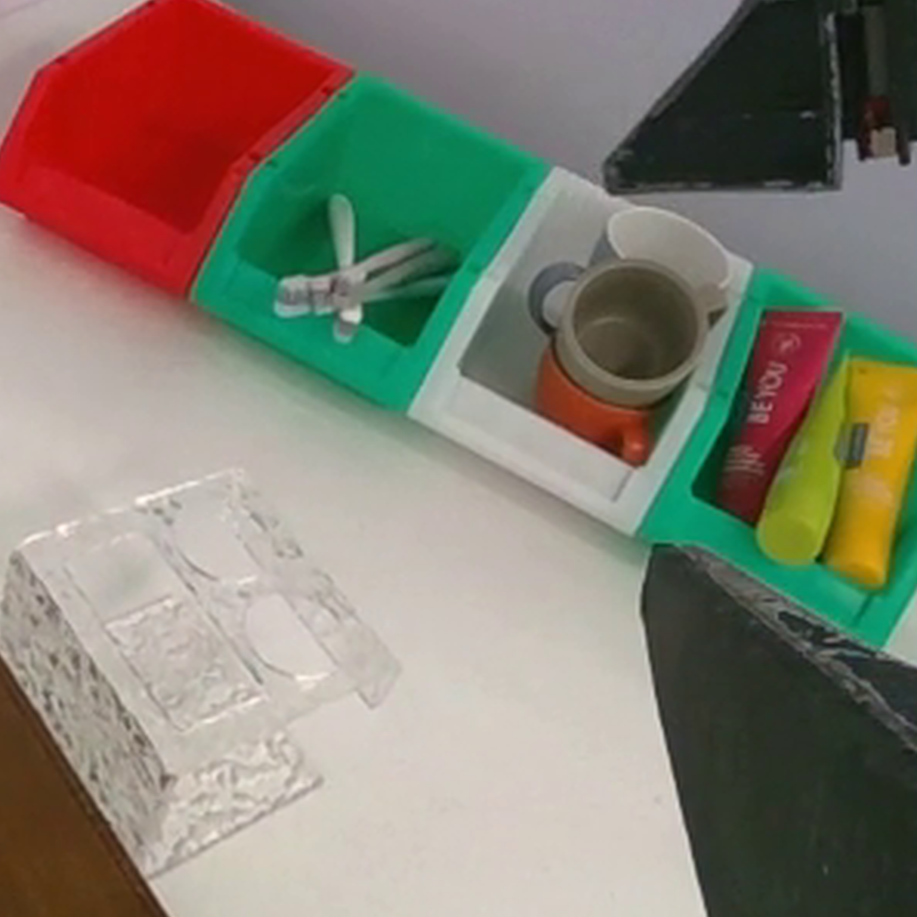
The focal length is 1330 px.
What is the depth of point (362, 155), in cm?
75.9
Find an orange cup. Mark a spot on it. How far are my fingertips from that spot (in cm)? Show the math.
Where the fingertips would meet: at (289, 573), depth: about 14.9 cm
Orange cup: at (600, 424), depth: about 63.3 cm
Ahead = object depth - fingertip depth = 63.3 - 14.9 = 48.4 cm
Right of the fingertips: about 14.3 cm
Down from the fingertips: about -1.3 cm
Straight-line distance = sqrt(ahead^2 + right^2 + down^2) = sqrt(48.4^2 + 14.3^2 + (-1.3)^2) = 50.5 cm
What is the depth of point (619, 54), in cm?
86.0
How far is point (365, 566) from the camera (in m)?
0.593
